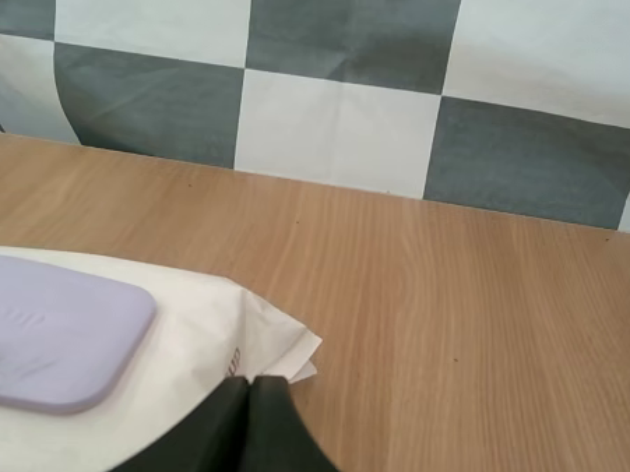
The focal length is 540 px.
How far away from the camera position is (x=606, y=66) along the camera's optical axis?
1.224 feet

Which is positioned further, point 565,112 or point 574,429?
point 565,112

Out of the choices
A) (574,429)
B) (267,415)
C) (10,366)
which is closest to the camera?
(267,415)

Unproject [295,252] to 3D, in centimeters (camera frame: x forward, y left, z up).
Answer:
(36.2, 1.3, -1.1)

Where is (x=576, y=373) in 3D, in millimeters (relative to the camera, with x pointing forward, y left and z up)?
(290, -142, -75)

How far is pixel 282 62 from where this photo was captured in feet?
1.392

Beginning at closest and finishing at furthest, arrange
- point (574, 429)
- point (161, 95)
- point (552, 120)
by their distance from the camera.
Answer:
1. point (574, 429)
2. point (552, 120)
3. point (161, 95)

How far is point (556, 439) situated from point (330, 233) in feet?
0.635

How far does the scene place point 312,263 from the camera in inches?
13.89

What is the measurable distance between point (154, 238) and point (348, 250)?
0.427ft

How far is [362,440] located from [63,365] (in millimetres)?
134

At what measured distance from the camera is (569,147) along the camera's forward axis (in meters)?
0.404

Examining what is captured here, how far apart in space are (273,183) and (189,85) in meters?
0.103

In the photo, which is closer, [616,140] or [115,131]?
[616,140]

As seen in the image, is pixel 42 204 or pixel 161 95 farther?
pixel 161 95

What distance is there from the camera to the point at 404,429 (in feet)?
0.819

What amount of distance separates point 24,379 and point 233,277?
174 millimetres

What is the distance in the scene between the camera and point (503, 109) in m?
0.404

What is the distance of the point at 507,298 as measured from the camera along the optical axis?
0.339m

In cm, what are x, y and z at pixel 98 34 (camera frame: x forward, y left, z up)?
(43.3, 17.2, 16.1)

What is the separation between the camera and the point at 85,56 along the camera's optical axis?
1.441ft

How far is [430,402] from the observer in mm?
264

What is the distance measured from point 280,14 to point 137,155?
16.3cm
